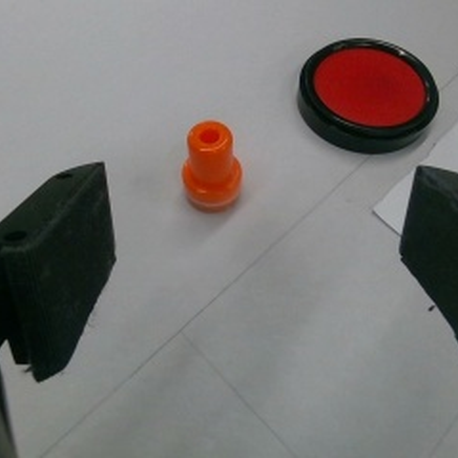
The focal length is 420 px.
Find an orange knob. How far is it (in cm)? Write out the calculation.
Position in the image: (212, 168)
Endpoints: (211, 121), (211, 210)
Size in pixels = 210 − 121 = 89 px
Physical size ≈ 3.8 cm
Distance from the camera = focal length × physical size / size in pixels = 420 × 3.8 / 89 = 17.9 cm
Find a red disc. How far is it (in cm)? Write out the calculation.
Position in the image: (369, 86)
Endpoints: (315, 87), (424, 87)
Size in pixels = 424 − 315 = 109 px
Physical size ≈ 5.4 cm
Distance from the camera = focal length × physical size / size in pixels = 420 × 5.4 / 109 = 20.8 cm
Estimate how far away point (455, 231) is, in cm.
8.8
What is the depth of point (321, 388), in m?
0.149
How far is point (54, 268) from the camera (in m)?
0.078
